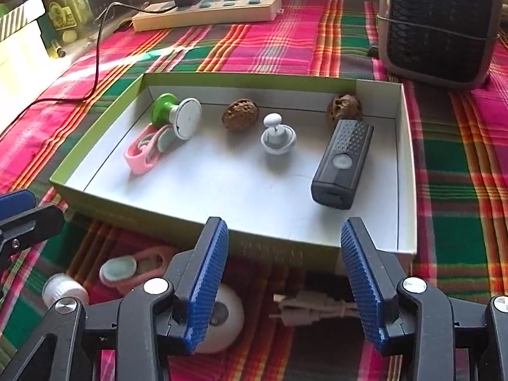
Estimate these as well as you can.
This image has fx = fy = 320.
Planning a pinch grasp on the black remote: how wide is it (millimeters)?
27mm
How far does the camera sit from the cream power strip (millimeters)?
432mm
